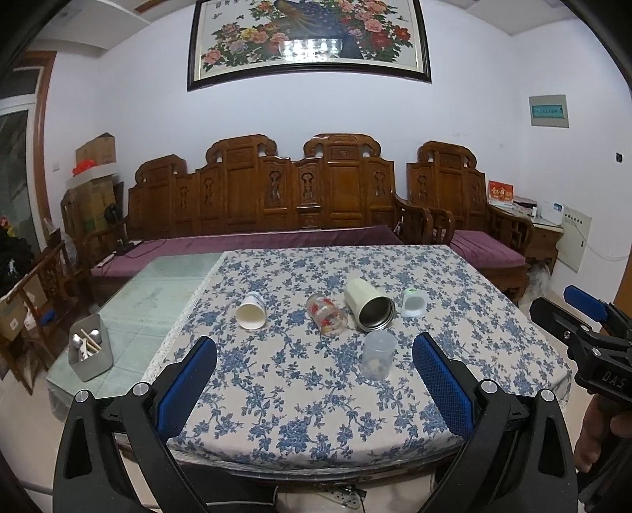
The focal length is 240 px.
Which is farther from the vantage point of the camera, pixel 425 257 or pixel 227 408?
pixel 425 257

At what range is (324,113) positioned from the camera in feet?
4.644

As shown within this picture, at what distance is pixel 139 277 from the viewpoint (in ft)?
2.637

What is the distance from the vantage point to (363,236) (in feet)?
4.700

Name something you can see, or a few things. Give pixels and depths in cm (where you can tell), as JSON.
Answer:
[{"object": "white paper cup", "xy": [252, 311], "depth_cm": 53.5}, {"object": "glass tabletop", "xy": [158, 292]}, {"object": "grey cutlery holder", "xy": [90, 352]}, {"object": "frosted plastic cup", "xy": [378, 355], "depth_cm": 37.5}, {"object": "small clear cup", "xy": [414, 303]}, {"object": "floral tablecloth", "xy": [300, 399], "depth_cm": 37.6}]

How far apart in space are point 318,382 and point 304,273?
0.431 metres

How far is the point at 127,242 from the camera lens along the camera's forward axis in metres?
1.507

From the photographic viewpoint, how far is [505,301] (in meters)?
0.585

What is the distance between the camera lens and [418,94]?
51.96 inches

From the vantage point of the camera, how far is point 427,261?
0.851 metres

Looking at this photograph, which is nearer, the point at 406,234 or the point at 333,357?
the point at 333,357

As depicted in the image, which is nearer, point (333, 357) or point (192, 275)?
point (333, 357)

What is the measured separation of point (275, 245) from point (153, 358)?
38.88 inches

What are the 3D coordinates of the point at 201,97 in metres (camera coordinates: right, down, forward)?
(-0.846, -1.267, 1.325)

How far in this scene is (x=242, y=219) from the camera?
1603 millimetres

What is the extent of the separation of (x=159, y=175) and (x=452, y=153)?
223.7 centimetres

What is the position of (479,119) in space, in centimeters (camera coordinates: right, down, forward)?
(131.4, -119.8, 134.3)

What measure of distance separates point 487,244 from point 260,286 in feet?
4.484
